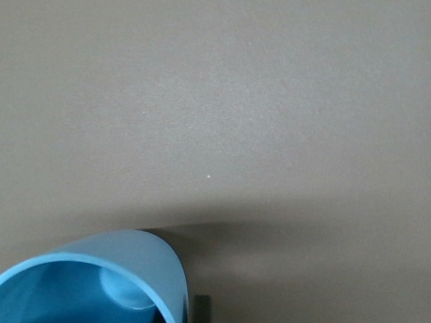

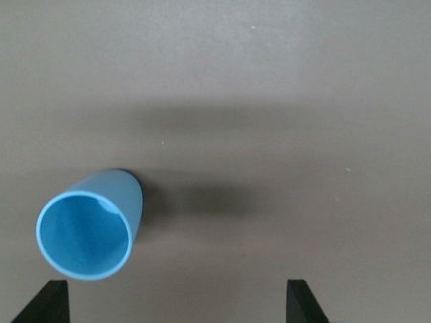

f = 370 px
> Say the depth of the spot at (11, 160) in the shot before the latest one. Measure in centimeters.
21.4
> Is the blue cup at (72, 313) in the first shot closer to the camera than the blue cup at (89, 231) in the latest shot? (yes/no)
Yes
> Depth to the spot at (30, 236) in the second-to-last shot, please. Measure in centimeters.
21.5
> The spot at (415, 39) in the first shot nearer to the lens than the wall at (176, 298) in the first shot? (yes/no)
No
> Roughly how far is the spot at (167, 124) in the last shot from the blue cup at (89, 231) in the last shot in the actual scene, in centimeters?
13.3
